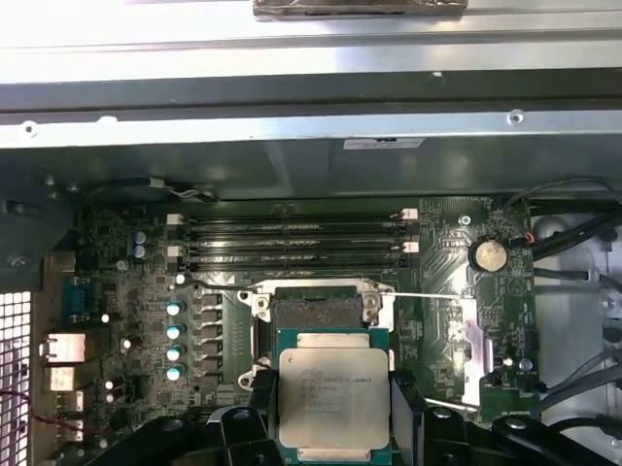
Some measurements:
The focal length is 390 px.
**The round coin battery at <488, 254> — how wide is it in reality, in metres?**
roughly 0.024 metres

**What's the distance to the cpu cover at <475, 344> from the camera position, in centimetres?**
roughly 20.4 centimetres

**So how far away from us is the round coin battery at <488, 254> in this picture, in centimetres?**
roughly 24.7 centimetres

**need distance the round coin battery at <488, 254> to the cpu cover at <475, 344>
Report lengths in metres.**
roughly 0.068 metres

